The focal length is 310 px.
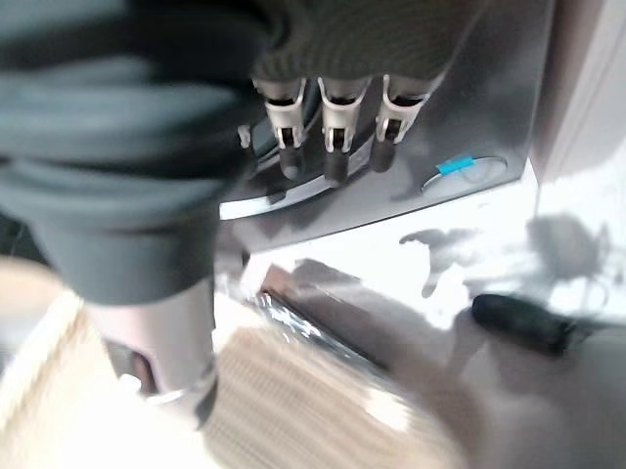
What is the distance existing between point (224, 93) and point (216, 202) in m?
0.056

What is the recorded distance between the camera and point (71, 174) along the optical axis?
9.5cm

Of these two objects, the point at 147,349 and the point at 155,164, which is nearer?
the point at 155,164

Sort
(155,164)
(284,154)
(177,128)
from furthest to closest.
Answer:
1. (284,154)
2. (155,164)
3. (177,128)

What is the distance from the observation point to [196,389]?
7.78 inches

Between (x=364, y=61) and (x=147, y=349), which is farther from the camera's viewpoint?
(x=147, y=349)

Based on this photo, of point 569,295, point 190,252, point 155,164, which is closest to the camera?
point 155,164

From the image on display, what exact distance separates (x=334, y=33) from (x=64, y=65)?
0.207 feet

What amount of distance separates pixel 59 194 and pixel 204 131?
6.1cm

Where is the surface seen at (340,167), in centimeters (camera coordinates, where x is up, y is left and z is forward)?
(5.6, -2.9, 20.9)

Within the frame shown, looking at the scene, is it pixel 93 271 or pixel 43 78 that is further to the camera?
pixel 93 271

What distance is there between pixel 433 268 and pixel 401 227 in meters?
0.101

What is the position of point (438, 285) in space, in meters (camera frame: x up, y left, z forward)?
(-0.069, -0.265, 0.583)

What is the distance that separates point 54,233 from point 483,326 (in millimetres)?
603

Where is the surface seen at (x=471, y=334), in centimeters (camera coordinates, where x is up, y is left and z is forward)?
(-14.9, -30.2, 54.0)

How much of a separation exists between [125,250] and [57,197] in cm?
2.9

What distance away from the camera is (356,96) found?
129 mm

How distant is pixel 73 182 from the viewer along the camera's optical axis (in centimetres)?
9.6

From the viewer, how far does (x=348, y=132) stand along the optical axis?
164 millimetres

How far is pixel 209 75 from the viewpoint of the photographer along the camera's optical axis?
0.206ft

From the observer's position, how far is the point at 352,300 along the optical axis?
25.35 inches

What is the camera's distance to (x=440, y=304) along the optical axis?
0.573 meters

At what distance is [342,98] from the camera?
0.129 metres
